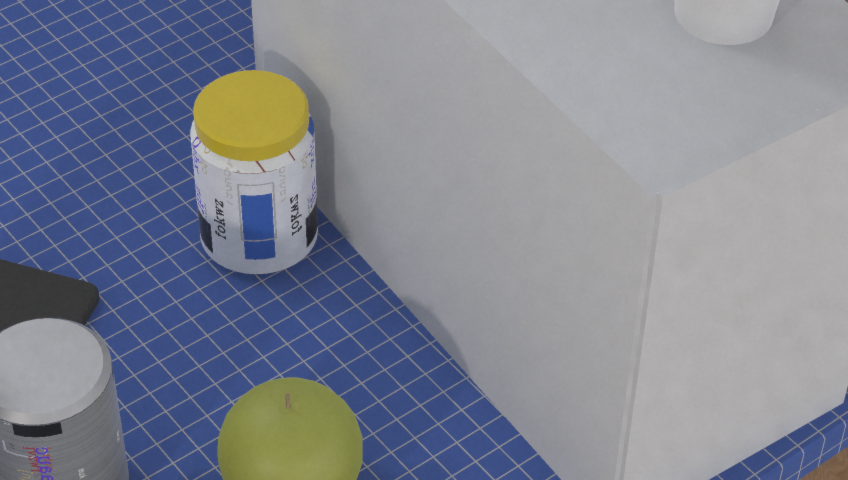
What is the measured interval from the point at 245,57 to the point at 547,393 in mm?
404

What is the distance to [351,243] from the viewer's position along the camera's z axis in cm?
126.9

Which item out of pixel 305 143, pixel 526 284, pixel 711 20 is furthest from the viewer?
pixel 305 143

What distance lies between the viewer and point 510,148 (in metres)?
1.031

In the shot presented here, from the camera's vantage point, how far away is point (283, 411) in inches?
42.50

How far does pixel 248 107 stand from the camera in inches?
46.91

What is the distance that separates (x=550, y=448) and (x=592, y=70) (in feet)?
0.823

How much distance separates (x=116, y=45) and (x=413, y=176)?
34.5 cm

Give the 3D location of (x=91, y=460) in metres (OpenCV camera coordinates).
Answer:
(-0.178, 0.118, 1.068)

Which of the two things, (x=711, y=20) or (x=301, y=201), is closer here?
(x=711, y=20)

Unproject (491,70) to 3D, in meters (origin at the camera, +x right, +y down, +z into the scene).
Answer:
(0.034, -0.086, 1.014)

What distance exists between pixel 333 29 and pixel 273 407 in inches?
8.99

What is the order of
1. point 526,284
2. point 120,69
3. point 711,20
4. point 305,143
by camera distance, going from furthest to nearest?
1. point 120,69
2. point 305,143
3. point 526,284
4. point 711,20

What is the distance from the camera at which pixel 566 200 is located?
1.002 m

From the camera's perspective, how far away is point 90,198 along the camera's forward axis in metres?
1.296

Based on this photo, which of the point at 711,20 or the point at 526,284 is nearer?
the point at 711,20

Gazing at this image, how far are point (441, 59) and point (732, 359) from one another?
223 mm

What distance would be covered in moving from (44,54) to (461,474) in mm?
463

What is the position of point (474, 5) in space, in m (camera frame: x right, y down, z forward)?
(0.026, -0.120, 1.025)

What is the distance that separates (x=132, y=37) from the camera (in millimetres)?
1409

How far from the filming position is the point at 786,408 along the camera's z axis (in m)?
1.145

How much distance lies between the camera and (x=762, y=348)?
3.549 feet
